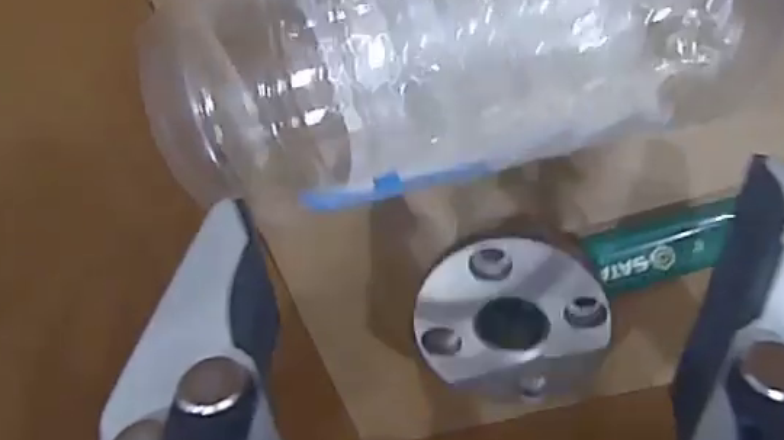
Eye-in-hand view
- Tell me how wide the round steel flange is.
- 56 millimeters.
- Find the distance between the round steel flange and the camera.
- 199 millimeters.
